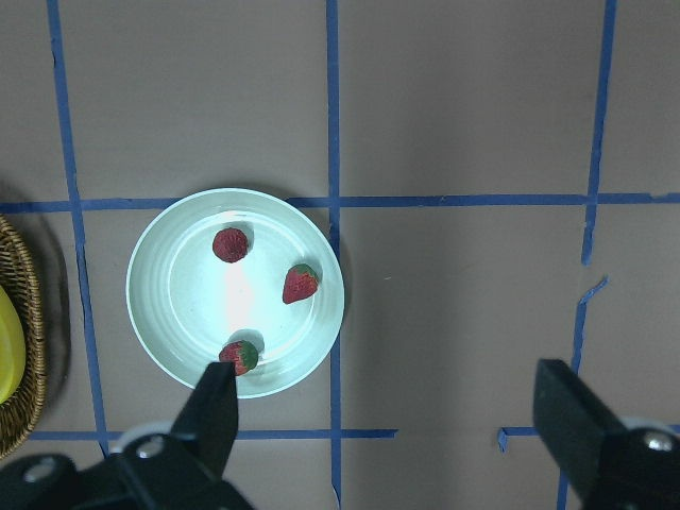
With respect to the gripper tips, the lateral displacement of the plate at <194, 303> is 0.169 meters left.
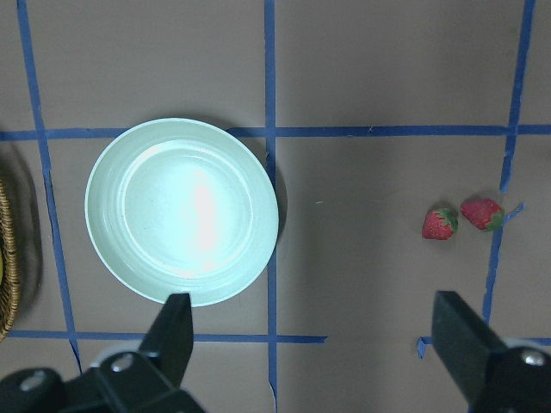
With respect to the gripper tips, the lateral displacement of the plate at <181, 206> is 0.123 meters left.
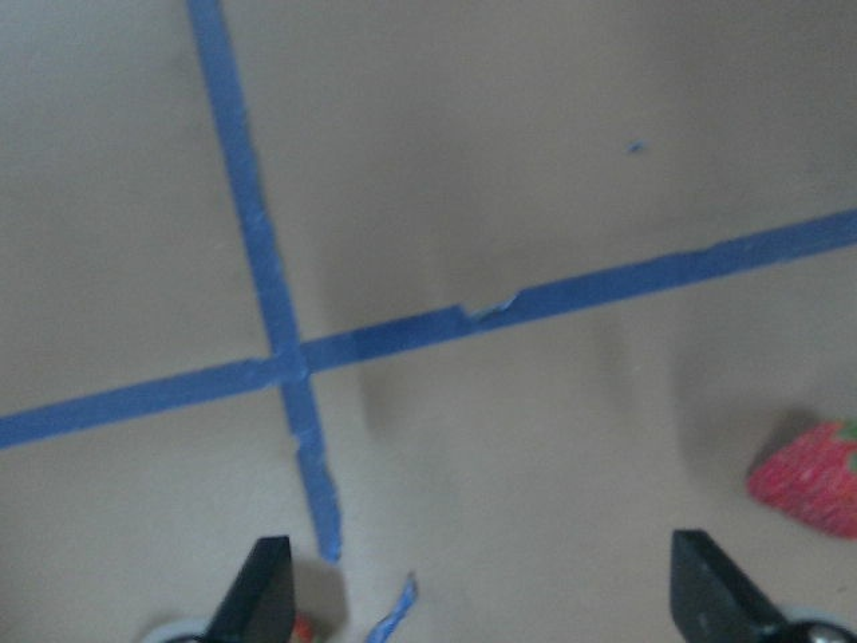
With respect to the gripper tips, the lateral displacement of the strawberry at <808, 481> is 0.089 meters right.
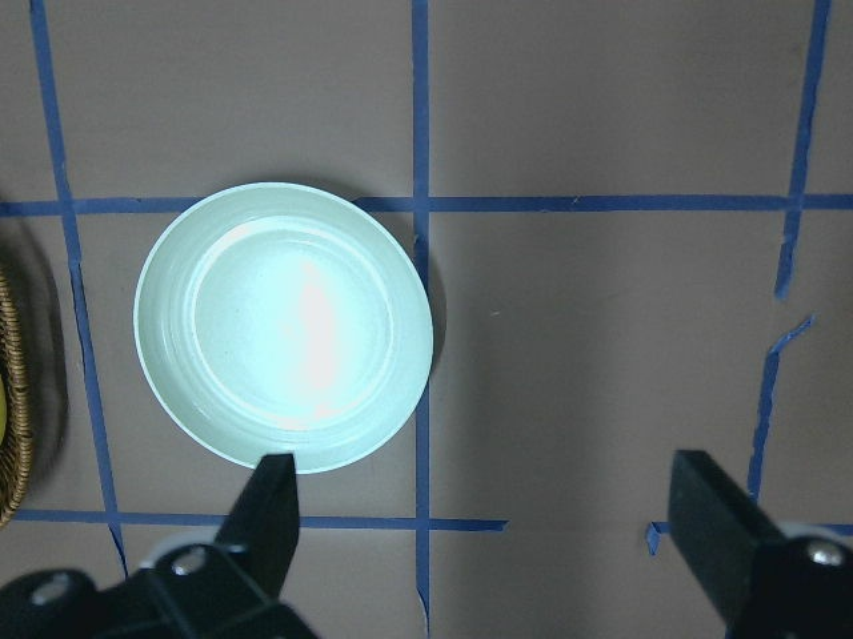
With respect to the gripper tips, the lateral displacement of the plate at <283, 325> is 0.122 meters left.
